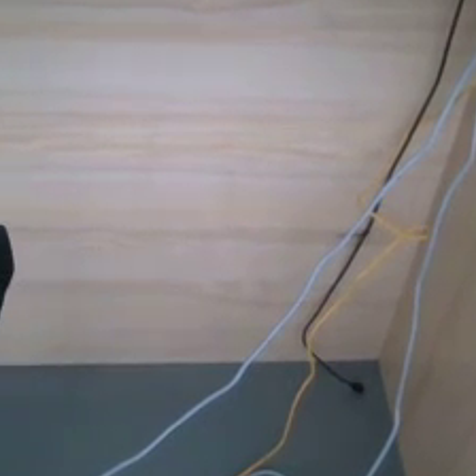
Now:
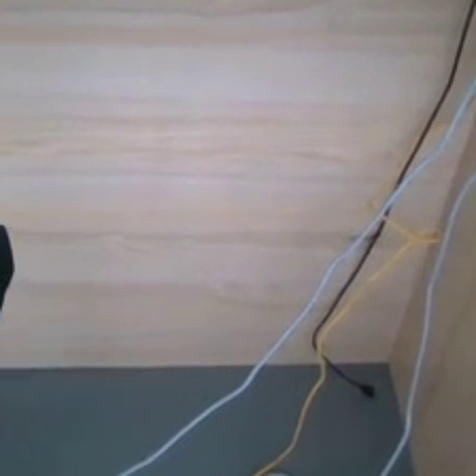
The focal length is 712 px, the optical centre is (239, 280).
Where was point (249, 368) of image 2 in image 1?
[238, 365]
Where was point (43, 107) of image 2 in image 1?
[32, 102]
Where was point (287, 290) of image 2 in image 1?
[277, 286]
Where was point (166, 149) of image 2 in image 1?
[155, 145]
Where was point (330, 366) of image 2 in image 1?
[320, 363]
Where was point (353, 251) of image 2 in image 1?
[342, 248]
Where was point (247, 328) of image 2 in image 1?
[237, 325]
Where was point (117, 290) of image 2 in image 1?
[107, 286]
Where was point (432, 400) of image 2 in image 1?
[421, 397]
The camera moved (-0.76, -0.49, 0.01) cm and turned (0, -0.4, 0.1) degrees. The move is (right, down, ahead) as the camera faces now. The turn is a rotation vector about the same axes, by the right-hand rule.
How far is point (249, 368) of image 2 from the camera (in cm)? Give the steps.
Same point in image 1: (238, 365)
Lens distortion: small
Without the rotation = (238, 365) rotated by (0, 0.4, -0.1) degrees = (243, 365)
Shift in x = 243 - 249 = -6 px, too small to triangulate
Depth: about 130.4 cm
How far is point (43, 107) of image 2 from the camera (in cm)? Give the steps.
Same point in image 1: (32, 102)
Lens distortion: small
Without the rotation = (32, 102) rotated by (0, 0.4, -0.1) degrees = (37, 103)
Shift in x = 37 - 43 = -6 px, too small to triangulate
Depth: about 90.0 cm
